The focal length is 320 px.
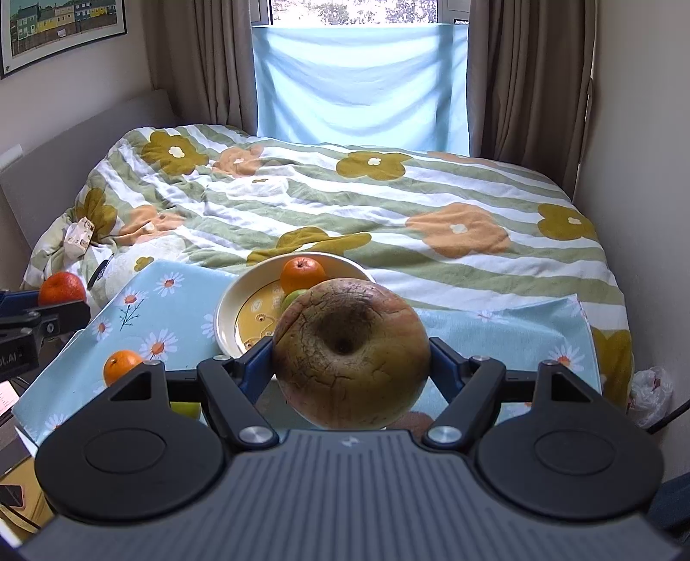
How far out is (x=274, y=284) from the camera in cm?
43.3

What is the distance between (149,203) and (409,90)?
1256 millimetres

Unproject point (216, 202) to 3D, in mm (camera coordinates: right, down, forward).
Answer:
(-456, -216, 1034)

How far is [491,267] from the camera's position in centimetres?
70.9

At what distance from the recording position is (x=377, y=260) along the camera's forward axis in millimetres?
740

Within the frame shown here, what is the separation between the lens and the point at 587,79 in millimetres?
860

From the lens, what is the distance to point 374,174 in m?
1.088

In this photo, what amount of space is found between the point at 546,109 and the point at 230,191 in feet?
4.420

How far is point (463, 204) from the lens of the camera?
36.42 inches

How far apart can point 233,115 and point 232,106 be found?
5.6cm

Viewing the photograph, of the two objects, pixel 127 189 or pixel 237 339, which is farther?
pixel 127 189

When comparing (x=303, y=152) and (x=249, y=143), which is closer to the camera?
(x=303, y=152)

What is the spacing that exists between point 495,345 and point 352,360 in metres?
0.300

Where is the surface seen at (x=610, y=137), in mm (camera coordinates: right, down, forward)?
(968, -469, 818)

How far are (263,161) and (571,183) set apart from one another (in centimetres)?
134.1

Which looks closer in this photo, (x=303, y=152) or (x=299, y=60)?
(x=303, y=152)

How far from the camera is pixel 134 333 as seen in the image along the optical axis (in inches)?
14.80

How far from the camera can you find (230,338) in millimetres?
348

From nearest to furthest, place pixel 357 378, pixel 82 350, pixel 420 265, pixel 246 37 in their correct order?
1. pixel 357 378
2. pixel 82 350
3. pixel 420 265
4. pixel 246 37

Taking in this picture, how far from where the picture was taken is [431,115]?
1.425 metres

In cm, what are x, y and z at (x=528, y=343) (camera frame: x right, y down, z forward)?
(22.0, 9.6, 34.1)

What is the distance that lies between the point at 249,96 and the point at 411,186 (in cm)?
108.0

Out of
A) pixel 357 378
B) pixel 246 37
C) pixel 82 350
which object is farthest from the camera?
pixel 246 37
